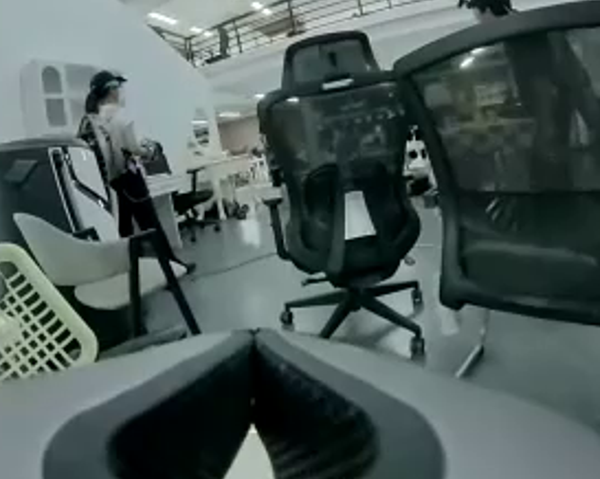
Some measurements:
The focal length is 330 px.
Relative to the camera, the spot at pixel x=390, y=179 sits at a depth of four feet.
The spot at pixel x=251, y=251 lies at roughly nine feet from the camera.
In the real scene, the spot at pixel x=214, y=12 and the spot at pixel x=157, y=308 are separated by twenty-four feet, point to point.
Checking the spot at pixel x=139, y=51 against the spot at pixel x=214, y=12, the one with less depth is the spot at pixel x=139, y=51.
